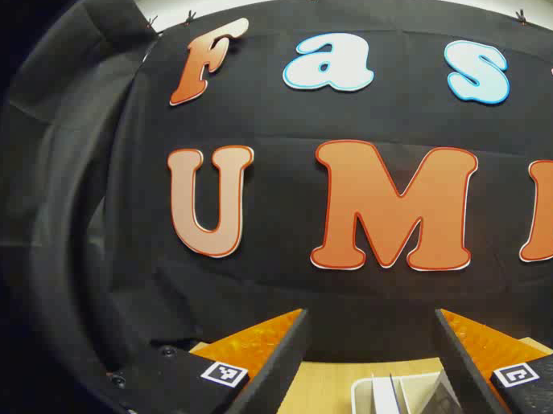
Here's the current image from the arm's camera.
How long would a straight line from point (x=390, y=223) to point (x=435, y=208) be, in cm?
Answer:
~10.8 cm
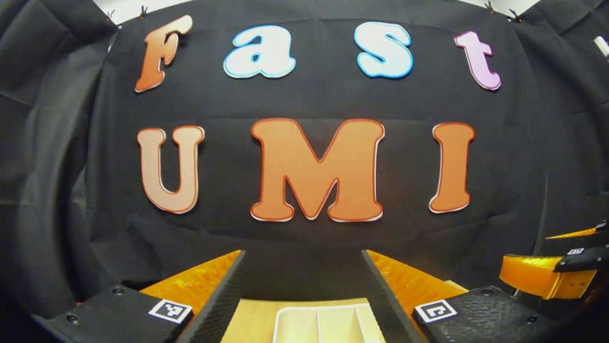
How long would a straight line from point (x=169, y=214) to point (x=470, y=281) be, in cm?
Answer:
~114.0 cm
